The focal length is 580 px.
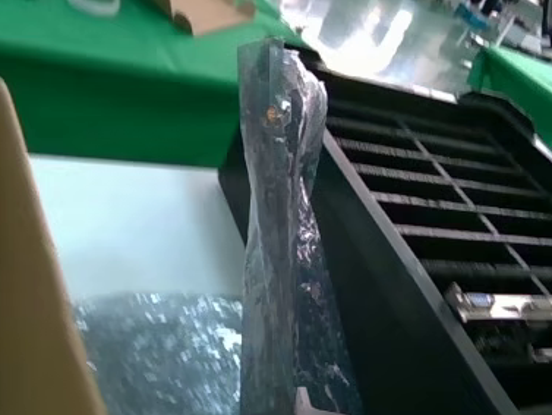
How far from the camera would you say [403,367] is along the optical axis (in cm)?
33.7

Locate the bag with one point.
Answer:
(278, 242)

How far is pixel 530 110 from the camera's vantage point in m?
1.710

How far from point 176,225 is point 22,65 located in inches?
15.38

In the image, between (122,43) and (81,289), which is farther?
(122,43)

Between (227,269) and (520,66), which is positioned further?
(520,66)

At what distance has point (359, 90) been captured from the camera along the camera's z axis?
1.906ft

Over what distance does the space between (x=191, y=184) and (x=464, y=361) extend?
1.226ft

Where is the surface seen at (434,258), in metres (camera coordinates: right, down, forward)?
(0.121, 0.039, 0.440)

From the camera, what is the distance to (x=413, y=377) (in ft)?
1.080

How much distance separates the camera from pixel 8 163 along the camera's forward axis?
292 mm

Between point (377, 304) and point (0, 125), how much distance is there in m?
0.244

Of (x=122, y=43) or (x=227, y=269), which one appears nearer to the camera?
(x=227, y=269)

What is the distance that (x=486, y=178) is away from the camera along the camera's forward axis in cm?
58.5

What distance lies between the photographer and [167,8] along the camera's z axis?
101.2cm

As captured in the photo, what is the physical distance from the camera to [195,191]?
59.9 centimetres

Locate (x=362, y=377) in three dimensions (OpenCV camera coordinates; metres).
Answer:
(0.055, 0.108, 0.367)

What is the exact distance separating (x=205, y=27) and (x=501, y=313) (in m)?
0.835
